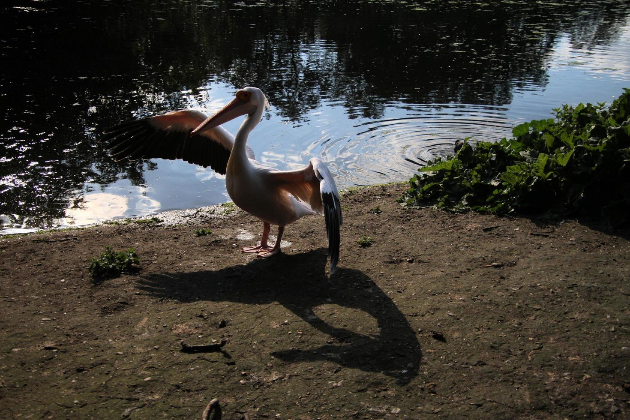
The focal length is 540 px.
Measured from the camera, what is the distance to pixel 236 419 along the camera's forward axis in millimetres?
2863

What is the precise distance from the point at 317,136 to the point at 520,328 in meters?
5.84

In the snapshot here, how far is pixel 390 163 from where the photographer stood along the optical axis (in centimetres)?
803

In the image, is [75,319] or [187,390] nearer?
[187,390]

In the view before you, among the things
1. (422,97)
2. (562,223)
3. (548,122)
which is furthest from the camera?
(422,97)

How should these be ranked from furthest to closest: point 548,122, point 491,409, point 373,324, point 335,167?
point 335,167 > point 548,122 > point 373,324 > point 491,409

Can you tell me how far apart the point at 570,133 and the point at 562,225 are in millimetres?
1135

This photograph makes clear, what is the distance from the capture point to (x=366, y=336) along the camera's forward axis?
11.7ft

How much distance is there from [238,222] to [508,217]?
2911 mm

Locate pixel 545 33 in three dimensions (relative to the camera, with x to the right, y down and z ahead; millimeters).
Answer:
(7371, -5646, 17344)

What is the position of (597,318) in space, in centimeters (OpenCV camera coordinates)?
(184, 71, 354)

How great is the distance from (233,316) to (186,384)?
80 cm

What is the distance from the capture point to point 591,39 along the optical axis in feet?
54.1

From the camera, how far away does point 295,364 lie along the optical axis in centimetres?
329

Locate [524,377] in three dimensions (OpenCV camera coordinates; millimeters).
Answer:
(1190, 949, 3080)

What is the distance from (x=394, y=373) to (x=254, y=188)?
2.31 metres

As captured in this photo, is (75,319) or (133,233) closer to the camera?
(75,319)

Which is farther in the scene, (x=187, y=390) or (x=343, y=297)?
(x=343, y=297)

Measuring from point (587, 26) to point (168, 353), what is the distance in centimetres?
1941

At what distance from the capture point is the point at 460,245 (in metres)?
4.89

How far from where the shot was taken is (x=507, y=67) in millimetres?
13086

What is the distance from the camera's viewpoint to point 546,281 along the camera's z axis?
3990 millimetres

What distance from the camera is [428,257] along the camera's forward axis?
4.71 m
